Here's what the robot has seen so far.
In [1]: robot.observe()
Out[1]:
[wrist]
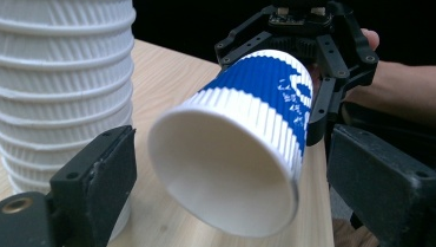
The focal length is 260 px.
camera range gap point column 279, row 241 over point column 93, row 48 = 12 centimetres.
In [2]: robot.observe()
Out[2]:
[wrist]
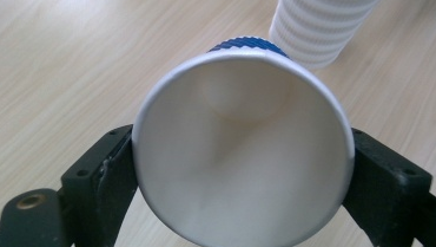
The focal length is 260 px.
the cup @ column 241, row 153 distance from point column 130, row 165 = 6 centimetres.
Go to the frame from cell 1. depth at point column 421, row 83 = 32 centimetres.
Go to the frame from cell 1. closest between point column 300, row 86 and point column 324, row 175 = Point column 300, row 86.
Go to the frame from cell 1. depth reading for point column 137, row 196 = 24 centimetres.
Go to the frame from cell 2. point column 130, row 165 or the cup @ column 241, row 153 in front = Point column 130, row 165.
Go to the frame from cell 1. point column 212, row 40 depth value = 69 centimetres.
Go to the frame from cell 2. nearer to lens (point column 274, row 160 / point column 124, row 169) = Point column 124, row 169.
